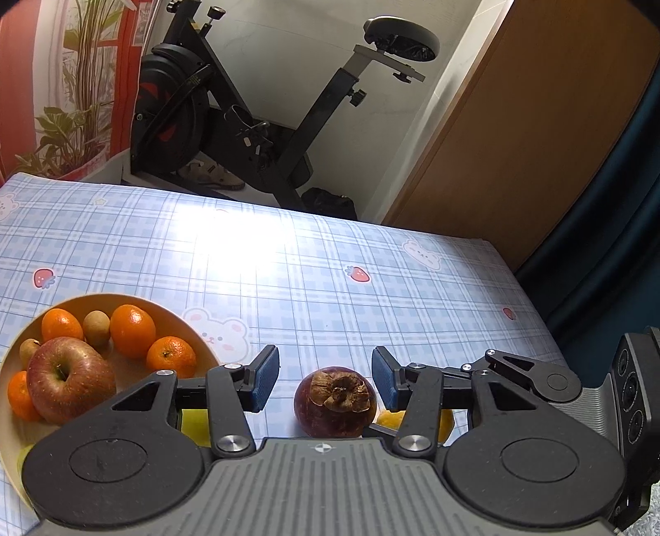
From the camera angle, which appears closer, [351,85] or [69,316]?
[69,316]

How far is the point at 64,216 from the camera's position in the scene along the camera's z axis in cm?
25.9

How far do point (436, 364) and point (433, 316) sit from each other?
0.068 metres

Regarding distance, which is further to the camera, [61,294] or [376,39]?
[376,39]

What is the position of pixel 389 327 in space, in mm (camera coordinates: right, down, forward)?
(70, 52, 322)

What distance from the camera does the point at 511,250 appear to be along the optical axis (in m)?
0.576

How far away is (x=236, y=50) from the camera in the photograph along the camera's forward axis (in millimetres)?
924

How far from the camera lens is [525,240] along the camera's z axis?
552 millimetres

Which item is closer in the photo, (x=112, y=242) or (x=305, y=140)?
(x=112, y=242)

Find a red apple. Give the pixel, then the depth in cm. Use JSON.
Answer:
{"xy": [68, 379], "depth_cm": 12.5}

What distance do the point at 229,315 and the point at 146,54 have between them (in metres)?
1.048

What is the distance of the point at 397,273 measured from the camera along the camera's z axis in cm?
39.0

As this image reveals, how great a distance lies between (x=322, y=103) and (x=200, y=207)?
1.938 ft

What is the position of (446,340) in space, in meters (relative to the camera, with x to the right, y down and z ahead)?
(0.144, 0.072, 0.337)

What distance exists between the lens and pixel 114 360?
192 millimetres

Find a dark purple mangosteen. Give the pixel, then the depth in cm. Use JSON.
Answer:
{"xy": [335, 402], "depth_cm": 19.0}

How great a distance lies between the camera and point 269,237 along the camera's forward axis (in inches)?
13.96

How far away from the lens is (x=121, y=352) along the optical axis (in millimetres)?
187

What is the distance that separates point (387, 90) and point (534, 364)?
1.042 m

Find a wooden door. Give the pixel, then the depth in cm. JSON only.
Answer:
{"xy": [515, 136], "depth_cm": 42.5}

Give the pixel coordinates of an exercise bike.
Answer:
(256, 123)
